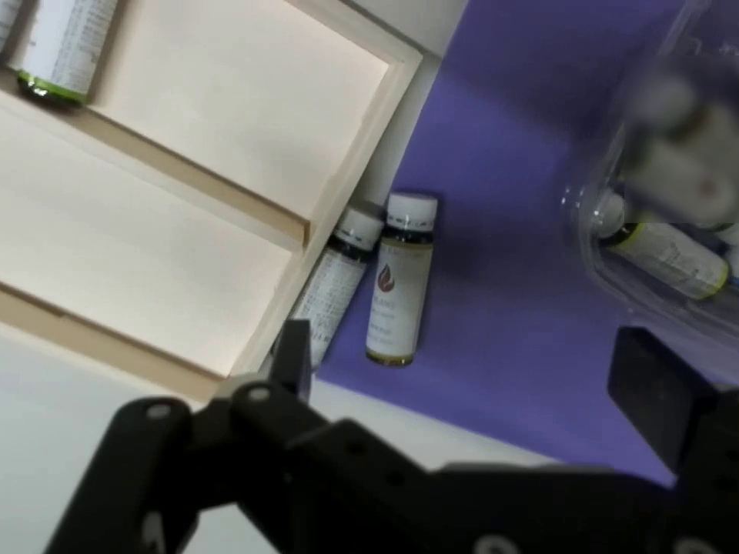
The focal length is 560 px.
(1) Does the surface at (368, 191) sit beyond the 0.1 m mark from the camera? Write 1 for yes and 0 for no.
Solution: 1
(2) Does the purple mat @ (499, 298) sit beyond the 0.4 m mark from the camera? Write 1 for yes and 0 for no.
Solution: 0
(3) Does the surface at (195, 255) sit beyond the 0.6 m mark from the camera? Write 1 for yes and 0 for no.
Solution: 0
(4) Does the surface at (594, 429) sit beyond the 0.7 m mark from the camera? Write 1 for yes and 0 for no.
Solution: 0
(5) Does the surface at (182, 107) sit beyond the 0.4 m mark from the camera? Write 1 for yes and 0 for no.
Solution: 0
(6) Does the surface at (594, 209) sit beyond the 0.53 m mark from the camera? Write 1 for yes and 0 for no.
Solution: 0
